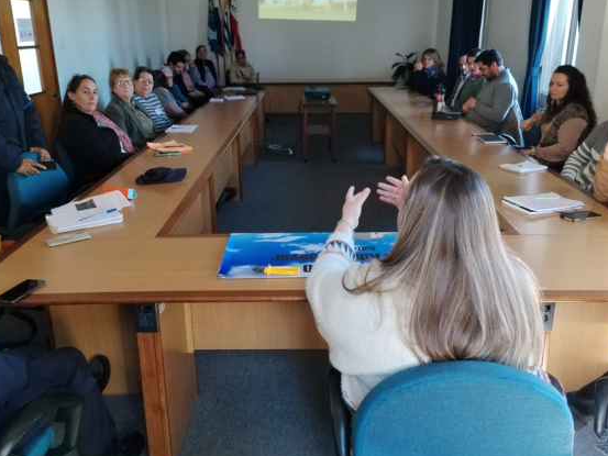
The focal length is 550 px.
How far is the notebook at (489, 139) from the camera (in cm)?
363.3
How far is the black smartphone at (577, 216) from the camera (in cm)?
208.6
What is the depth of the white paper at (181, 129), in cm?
416.8
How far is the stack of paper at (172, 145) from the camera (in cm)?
339.6
